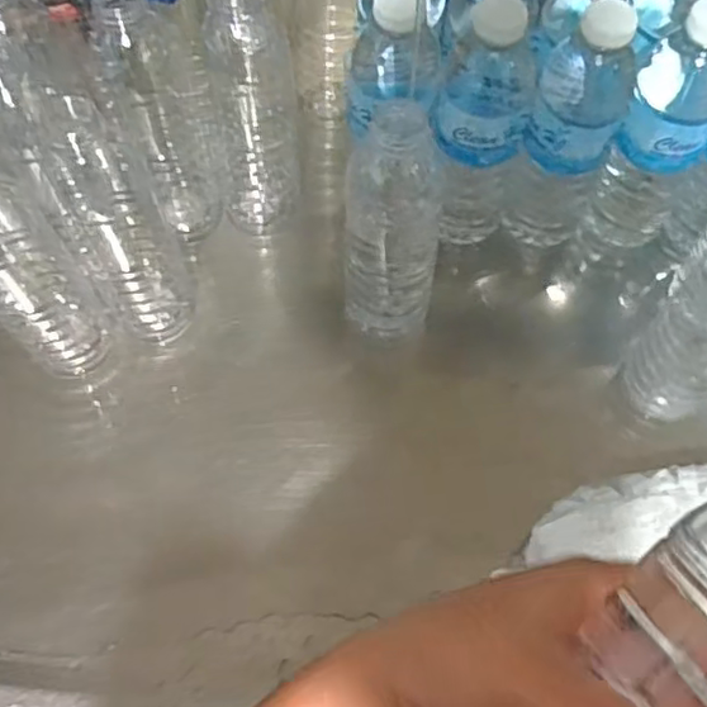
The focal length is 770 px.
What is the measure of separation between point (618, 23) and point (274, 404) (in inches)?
13.48

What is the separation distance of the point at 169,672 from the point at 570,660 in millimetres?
301

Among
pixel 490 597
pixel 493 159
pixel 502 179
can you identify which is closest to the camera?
pixel 490 597

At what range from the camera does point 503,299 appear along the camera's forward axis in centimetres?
63.9

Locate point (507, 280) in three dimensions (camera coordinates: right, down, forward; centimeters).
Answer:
(12.7, -6.0, 63.2)

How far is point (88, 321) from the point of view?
56.8 cm

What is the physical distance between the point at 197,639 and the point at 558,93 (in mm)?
414

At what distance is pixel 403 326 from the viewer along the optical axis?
58.4 centimetres

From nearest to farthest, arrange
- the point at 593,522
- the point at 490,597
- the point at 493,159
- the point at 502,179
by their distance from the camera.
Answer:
the point at 490,597 < the point at 593,522 < the point at 493,159 < the point at 502,179

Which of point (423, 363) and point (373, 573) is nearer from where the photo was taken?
point (373, 573)

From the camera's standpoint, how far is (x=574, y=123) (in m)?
0.496

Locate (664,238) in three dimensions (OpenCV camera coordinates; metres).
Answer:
(0.250, -0.092, 0.617)

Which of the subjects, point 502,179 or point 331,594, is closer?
point 331,594

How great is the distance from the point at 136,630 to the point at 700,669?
1.097 feet

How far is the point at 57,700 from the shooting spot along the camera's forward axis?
1.512 feet

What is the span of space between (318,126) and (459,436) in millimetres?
294

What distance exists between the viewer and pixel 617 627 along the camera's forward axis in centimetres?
27.5

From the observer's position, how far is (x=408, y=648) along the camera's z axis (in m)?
0.270

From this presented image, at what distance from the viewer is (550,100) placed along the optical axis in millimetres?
495

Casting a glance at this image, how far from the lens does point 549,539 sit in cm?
46.6

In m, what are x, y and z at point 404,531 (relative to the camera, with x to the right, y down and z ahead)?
(0.036, 0.124, 0.536)

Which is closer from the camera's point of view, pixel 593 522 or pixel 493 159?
pixel 593 522

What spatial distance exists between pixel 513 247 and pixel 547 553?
0.258m
